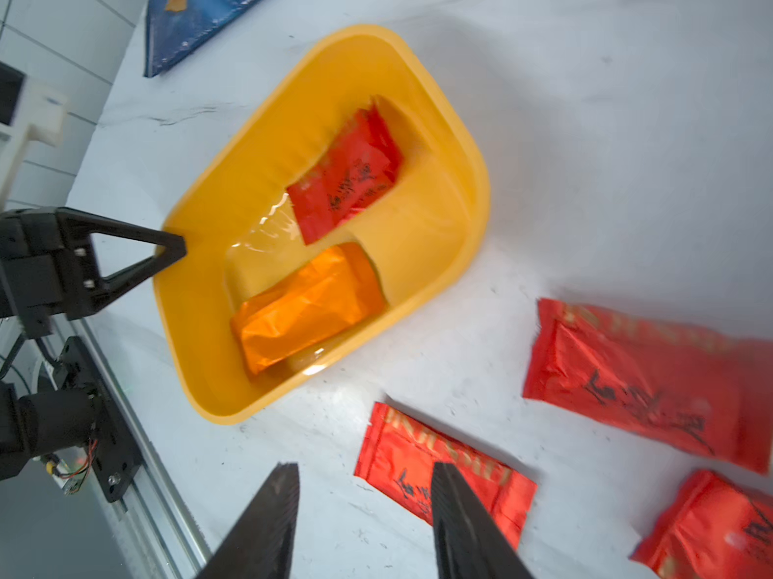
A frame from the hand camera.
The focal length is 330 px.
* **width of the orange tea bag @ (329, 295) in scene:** 5.4 cm
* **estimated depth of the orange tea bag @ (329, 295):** 23.8 cm
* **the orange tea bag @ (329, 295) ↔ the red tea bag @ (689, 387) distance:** 19.9 cm
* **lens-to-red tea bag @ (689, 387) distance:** 15.1 cm
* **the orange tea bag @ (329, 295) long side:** 12.0 cm
